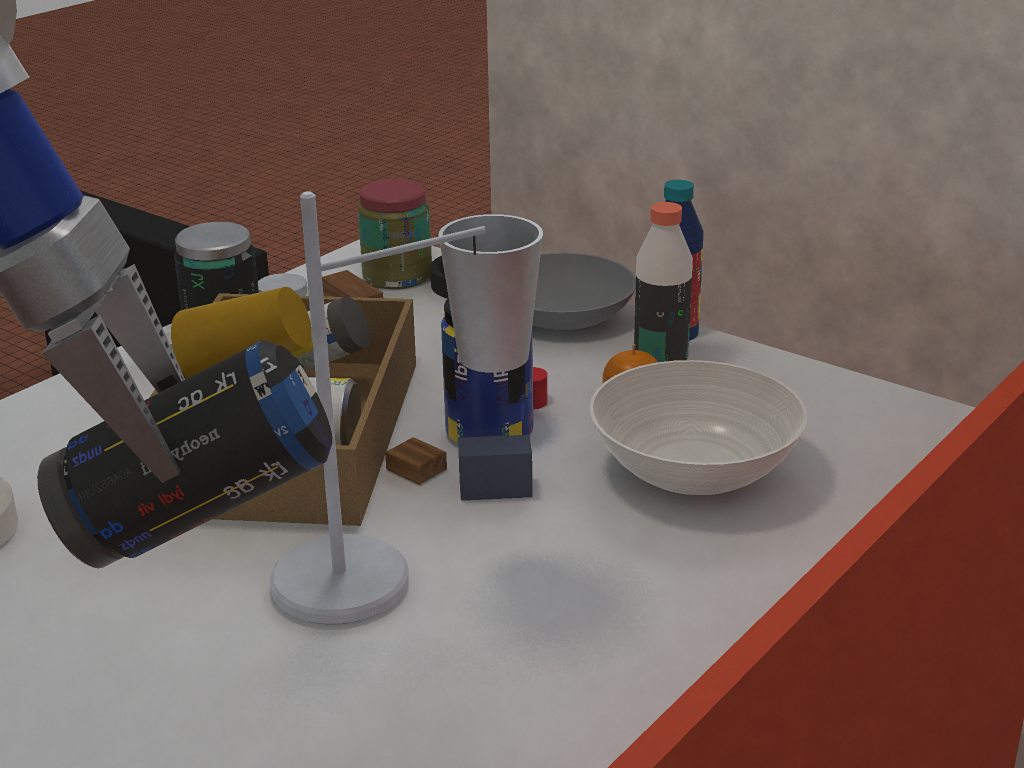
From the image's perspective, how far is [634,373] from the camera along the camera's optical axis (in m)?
1.358

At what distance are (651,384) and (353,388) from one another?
0.910 ft

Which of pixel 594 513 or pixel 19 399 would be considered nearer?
pixel 594 513

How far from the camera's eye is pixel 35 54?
18.246ft

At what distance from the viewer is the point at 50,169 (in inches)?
26.78

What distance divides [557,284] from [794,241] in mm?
306

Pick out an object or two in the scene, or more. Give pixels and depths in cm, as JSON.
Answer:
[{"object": "bowl", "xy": [697, 424], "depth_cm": 136.4}, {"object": "jar", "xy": [394, 226], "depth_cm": 163.5}]

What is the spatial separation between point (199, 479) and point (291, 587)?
0.446 metres

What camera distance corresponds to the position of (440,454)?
1.309m

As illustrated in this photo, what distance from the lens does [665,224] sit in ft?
4.610

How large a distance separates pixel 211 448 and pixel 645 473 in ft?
1.955

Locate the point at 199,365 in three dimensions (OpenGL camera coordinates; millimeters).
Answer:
(-282, 17, -1322)

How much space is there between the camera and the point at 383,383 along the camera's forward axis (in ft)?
4.353

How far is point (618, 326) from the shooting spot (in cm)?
158.2

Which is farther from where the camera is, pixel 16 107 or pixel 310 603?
pixel 310 603

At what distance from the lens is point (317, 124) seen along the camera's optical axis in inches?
187.00

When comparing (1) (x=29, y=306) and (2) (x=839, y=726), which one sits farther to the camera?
(2) (x=839, y=726)

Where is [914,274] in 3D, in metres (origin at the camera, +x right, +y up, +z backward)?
(0.458, 0.125, -1.664)
